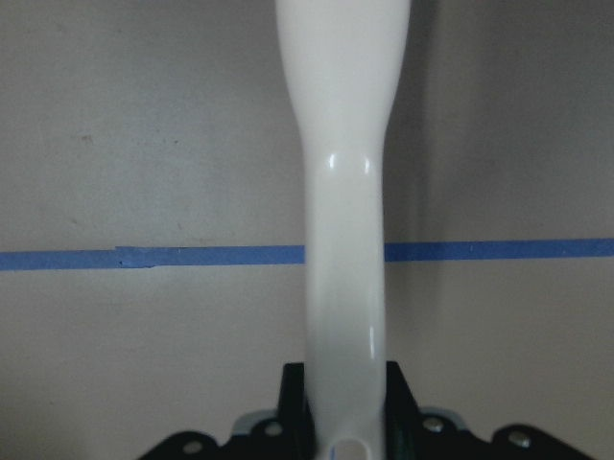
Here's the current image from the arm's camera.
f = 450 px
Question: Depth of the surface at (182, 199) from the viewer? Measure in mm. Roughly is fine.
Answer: 207 mm

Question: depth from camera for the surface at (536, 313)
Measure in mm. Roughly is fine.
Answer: 233 mm

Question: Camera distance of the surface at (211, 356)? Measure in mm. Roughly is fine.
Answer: 237 mm

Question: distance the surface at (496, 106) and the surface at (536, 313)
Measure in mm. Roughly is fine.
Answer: 112 mm

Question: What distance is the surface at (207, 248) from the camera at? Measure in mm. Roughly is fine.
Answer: 216 mm

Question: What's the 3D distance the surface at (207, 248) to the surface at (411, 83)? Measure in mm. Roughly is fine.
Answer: 120 mm

